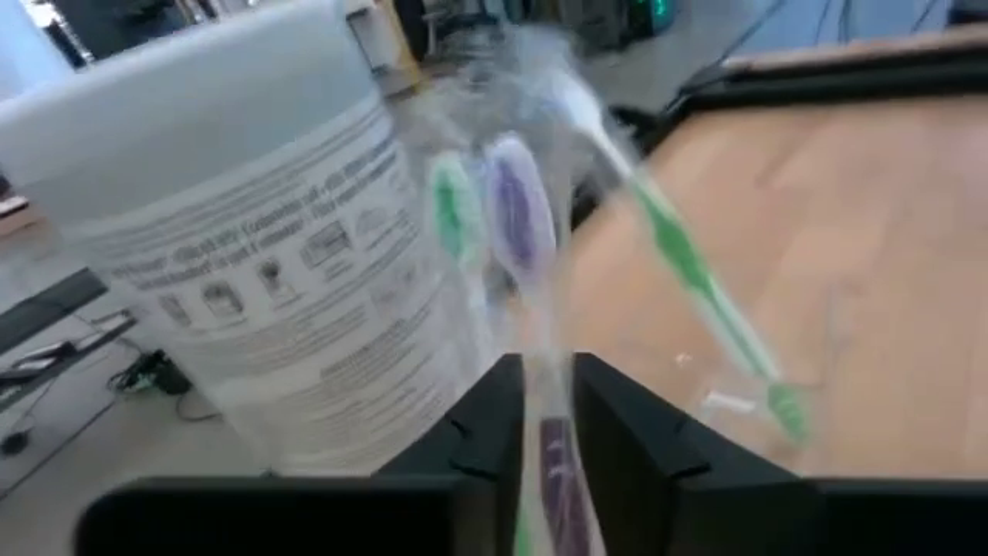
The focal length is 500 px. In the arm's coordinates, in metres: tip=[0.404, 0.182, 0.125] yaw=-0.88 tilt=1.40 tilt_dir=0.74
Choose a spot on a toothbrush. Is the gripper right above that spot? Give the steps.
Toothbrush: at (749, 354)
Spot straight below the gripper: below the image
Offset right in the image ≈ 0.087 m
Offset up in the image ≈ 0.116 m
Image right, in the arm's axes = (cos(yaw), sin(yaw)) = (cos(-0.88), sin(-0.88)) = (0.637, -0.771)
Image up, in the arm's axes = (-sin(yaw), cos(yaw)) = (0.771, 0.637)
Move = offset right × image right + offset up × image up = 0.087 × (0.637, -0.771) + 0.116 × (0.771, 0.637) = (0.145, 0.007) m
Target = tip + move = (0.404, 0.182) + (0.145, 0.007) = (0.549, 0.189) m
Length of the move = √(0.145² + 0.007²) = 0.145 m
Lined up (within 0.02 m)? 0.145 ≥ 0.02, so no
